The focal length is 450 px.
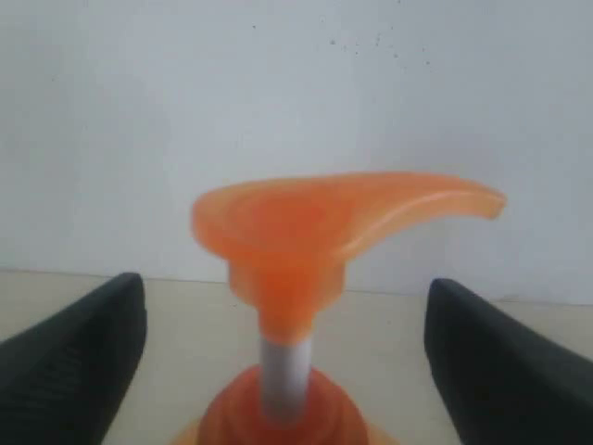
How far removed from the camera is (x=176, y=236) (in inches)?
21.23

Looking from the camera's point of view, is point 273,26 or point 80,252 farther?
point 80,252

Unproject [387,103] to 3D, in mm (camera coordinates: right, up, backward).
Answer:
(90, 95, -439)

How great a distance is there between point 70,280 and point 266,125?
1.046 feet

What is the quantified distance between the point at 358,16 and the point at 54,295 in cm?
45.3

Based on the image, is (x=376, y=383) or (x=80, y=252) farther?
(x=80, y=252)

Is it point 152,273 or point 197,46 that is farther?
point 152,273

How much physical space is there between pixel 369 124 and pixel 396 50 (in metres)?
0.07

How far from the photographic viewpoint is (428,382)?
0.42 meters

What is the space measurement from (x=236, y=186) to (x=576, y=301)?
40.7cm

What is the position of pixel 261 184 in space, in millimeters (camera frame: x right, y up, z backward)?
(-35, 19, -495)

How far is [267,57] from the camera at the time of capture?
430 mm

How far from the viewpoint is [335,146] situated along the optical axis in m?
0.46

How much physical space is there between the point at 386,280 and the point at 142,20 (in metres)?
0.38

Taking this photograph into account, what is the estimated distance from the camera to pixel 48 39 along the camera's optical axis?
445 millimetres

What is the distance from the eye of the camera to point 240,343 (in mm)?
464

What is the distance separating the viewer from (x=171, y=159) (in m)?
0.49

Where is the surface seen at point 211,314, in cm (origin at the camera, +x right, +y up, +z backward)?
(-9.1, -12.5, -50.6)

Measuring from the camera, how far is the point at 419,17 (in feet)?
1.31

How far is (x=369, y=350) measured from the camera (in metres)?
0.45

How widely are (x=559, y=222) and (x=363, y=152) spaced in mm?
218
